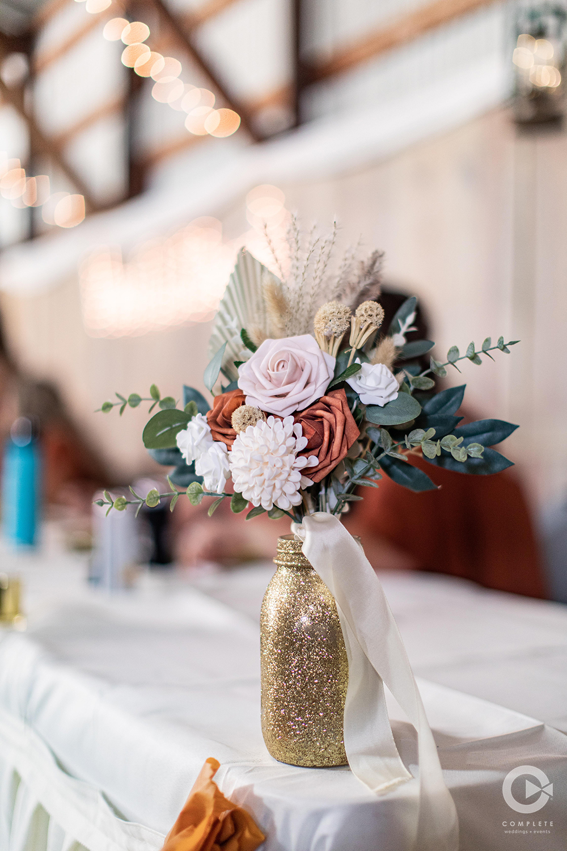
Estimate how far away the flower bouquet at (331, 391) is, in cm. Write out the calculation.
Opposite edges: (143, 426), (514, 426)
Actual size ≈ 30.7 cm
Apparent size = 514 − 143 = 371 px
Focal length ≈ 690 px
Distance = focal length × actual size / apparent size = 690 × 30.7 / 371 = 57.1 cm
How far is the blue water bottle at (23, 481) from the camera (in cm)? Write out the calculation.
Opposite edges: (21, 416), (20, 546)
Actual size ≈ 33.4 cm
Apparent size = √((21 − 20)² + (546 − 416)²) = 130 px
Distance = focal length × actual size / apparent size = 690 × 33.4 / 130 = 177.3 cm
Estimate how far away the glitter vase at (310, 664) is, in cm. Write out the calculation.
Opposite edges: (292, 534), (292, 764)
Actual size ≈ 18.3 cm
Apparent size = 764 − 534 = 230 px
Distance = focal length × actual size / apparent size = 690 × 18.3 / 230 = 54.9 cm
